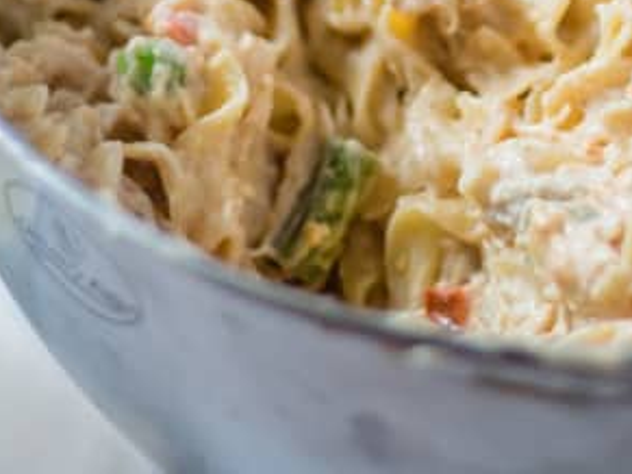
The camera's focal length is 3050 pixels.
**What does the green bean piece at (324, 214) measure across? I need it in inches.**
0.3

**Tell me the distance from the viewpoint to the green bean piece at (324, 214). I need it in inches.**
16.5

